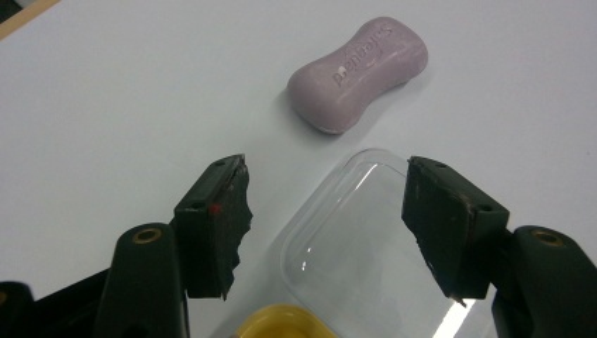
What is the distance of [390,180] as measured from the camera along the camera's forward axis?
186 millimetres

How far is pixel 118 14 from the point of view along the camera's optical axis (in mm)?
252

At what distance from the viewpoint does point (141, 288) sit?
5.4 cm

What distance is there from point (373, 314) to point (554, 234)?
11.1 centimetres

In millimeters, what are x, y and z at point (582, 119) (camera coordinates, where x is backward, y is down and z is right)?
(-197, -33, 184)

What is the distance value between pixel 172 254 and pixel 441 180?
7.0 centimetres

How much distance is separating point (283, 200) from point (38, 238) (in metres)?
0.148

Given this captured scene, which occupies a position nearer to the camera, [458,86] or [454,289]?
[454,289]

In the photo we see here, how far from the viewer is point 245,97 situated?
0.214m

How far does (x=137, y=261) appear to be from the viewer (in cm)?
6.1

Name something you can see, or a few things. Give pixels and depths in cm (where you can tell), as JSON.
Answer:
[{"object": "clear plastic lid", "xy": [359, 238]}, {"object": "yellow soap dish", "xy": [282, 321], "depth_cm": 12.9}]

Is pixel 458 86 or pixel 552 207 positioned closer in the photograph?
pixel 552 207

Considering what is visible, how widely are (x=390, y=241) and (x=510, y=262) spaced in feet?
0.358

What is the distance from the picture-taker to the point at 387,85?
194mm

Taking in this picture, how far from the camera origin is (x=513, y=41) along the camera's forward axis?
0.223 m

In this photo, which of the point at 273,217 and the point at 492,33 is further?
the point at 492,33

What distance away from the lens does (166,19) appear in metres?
0.247

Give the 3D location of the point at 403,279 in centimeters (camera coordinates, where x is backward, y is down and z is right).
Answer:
(-16.4, 5.9, 5.6)
